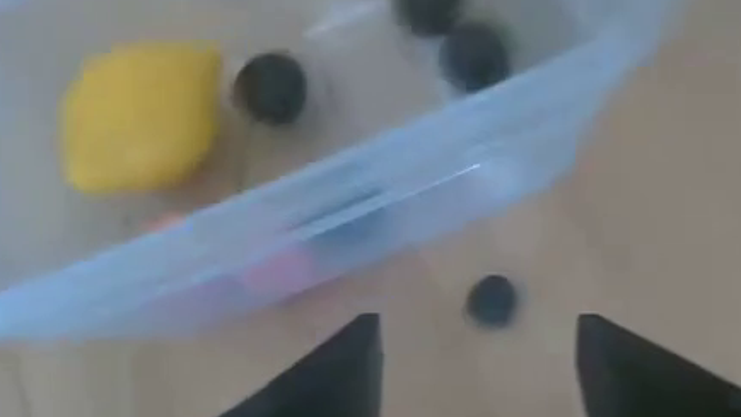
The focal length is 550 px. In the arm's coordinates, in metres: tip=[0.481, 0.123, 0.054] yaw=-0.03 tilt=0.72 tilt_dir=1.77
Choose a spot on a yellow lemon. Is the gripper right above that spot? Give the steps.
Yellow lemon: at (144, 111)
Going straight down, the gripper lands at: (517, 382)
Gap right in the picture ~ -0.120 m
Gap up in the picture ~ 0.088 m
Picture right, in the arm's axes = (cos(yaw), sin(yaw)) = (cos(-0.03), sin(-0.03)) = (1.000, -0.030)
Picture up, in the arm's axes = (-sin(yaw), cos(yaw)) = (0.030, 1.000)
Move = gap right * picture right + gap up * picture up = -0.120 * (1.000, -0.030) + 0.088 * (0.030, 1.000) = (-0.117, 0.092) m
New position = tip + move = (0.481, 0.123) + (-0.117, 0.092) = (0.364, 0.215) m
Length of the move = sqrt((-0.117)**2 + 0.092**2) = 0.149 m
Lined up (within 0.02 m)? 0.149 >= 0.02, so no
